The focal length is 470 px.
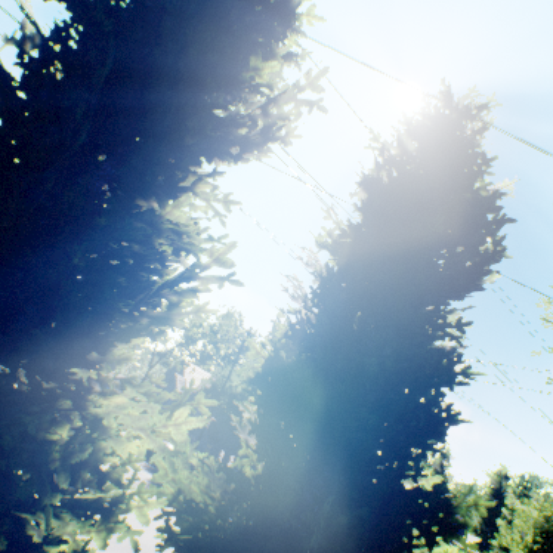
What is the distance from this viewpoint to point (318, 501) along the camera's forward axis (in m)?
7.92

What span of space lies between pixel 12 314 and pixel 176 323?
1795mm

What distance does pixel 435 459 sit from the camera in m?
43.1

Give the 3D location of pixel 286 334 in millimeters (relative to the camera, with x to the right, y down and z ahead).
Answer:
(202, 1082, 8770)

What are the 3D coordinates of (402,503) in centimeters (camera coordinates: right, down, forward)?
(177, 316, 650)

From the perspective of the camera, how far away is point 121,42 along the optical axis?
5241 millimetres

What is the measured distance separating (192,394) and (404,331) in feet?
196

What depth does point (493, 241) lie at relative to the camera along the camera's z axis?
8.56 m

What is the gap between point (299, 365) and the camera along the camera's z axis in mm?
9015

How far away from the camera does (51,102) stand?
5.08 m

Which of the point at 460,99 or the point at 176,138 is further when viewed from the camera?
the point at 460,99

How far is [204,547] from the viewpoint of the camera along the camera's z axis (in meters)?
7.32

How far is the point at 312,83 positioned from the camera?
20.5 ft

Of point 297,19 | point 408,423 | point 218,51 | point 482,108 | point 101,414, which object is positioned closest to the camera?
point 101,414

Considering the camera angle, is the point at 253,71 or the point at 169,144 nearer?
the point at 169,144

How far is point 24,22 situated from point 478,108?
871 centimetres

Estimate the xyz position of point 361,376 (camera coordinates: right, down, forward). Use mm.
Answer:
(1424, 1648, 7757)

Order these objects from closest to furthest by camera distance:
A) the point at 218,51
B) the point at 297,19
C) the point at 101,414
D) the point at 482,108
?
the point at 101,414, the point at 218,51, the point at 297,19, the point at 482,108

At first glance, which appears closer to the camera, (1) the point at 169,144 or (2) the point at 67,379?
(1) the point at 169,144

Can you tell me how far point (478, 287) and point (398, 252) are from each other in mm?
1797

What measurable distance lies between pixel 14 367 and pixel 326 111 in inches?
196

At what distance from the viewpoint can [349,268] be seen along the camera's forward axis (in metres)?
8.98

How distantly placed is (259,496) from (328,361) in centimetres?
229
